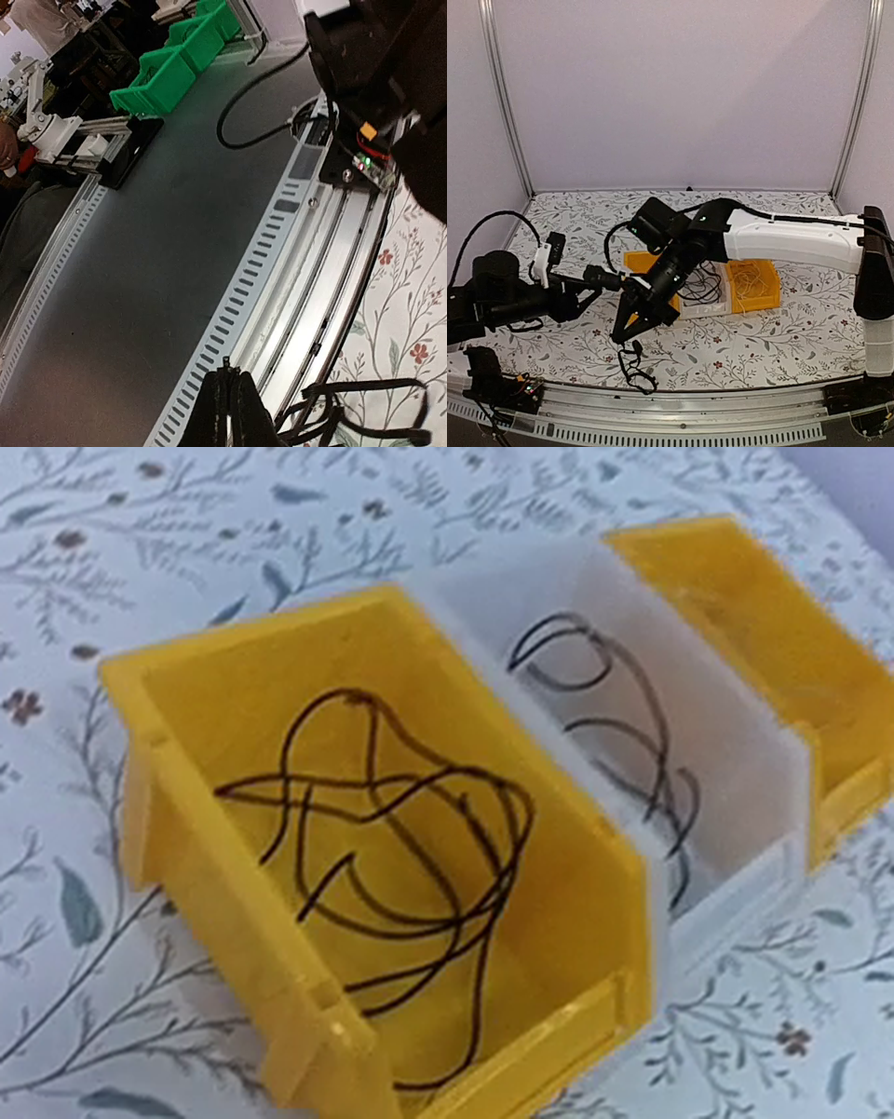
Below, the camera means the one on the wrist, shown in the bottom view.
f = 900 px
If I'm looking through this camera, how far away is the white bin located at column 745, row 854? Measure in metres. Reply in plain English.
That's 0.377 m.
The spot at pixel column 370, row 780: more than 0.7 m from the lens or not?
no
Looking at this photo, is the spot at pixel column 642, row 873 farther from the camera than the spot at pixel column 526, row 603?
no
Between the spot at pixel column 248, row 454 and the spot at pixel column 413, row 585, which is at greater depth? Reply in plain English.
Looks like the spot at pixel column 248, row 454.
What's the distance from my viewpoint to the spot at pixel column 479, row 948? Measure in metres. Reply in plain English.
That's 0.330 m.
